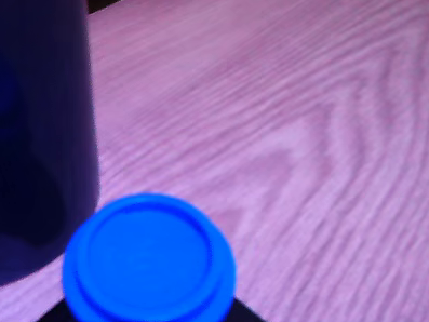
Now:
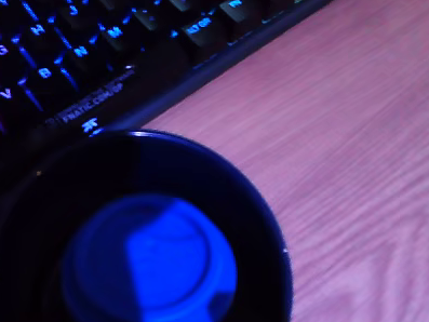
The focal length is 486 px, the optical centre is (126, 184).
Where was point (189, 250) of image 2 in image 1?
moved
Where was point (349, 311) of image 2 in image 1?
[287, 167]
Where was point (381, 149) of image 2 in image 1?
[298, 36]
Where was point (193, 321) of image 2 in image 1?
moved
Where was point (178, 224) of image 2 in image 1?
moved
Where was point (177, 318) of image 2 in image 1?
moved
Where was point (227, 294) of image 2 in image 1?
on the gripper
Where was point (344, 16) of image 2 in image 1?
out of view
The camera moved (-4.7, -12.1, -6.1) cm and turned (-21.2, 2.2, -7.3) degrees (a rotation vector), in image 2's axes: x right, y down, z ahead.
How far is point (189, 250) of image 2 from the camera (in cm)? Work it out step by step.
In image 1: it moved, so can't triangulate
Depth ≈ 10.1 cm
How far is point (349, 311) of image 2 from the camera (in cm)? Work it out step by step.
In image 1: (287, 167)
Lens distortion: small
Without the rotation = (287, 167) rotated by (21.2, -2.2, 7.3) degrees = (291, 0)
Disparity in y = 0 - 311 = -311 px
Pixels from centre = 0 - 184 = -184 px
Depth = (focal length * move down - pixels from centre * move ahead) / disparity = (486 * (-12.1) - (-184) * (-6.1)) / (-311) = (-5880.6 - 1122.4) / (-311) = -7003 / (-311) = 22.5 cm
